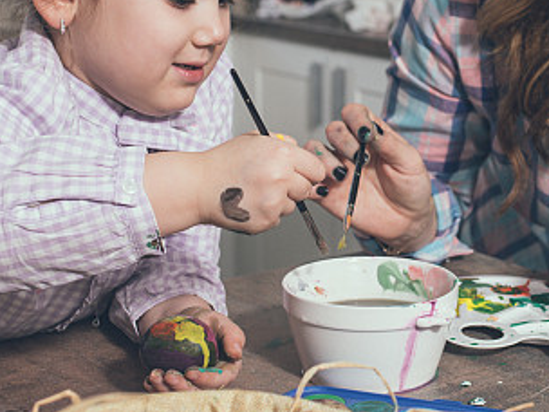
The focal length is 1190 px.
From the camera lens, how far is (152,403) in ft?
2.77

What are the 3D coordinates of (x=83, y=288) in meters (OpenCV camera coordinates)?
(-0.20, 0.08, 1.30)

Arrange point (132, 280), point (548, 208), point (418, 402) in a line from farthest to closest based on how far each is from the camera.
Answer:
point (548, 208) > point (132, 280) > point (418, 402)

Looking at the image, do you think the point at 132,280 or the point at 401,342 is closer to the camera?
the point at 401,342

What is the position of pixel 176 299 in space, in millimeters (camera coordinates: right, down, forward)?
(-99, 95, 1259)

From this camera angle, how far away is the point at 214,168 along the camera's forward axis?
1.15 metres

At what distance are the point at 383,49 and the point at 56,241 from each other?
1964 mm

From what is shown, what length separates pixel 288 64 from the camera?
11.2 feet

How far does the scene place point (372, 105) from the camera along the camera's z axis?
306 cm

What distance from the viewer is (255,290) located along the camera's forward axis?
1360mm

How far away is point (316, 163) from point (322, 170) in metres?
0.02

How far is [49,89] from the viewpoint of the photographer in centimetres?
132

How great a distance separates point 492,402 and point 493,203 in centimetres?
76

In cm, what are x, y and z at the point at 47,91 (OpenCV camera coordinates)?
(-24, -12, 132)

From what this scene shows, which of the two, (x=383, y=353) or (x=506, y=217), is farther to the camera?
(x=506, y=217)

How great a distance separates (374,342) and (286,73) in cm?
244

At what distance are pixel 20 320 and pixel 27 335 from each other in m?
0.02

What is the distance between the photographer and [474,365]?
3.68 feet

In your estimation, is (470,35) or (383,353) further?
(470,35)

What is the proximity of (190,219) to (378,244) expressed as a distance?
0.45 meters

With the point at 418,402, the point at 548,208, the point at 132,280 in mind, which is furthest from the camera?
the point at 548,208

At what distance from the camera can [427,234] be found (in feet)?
5.03

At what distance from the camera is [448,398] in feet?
3.42
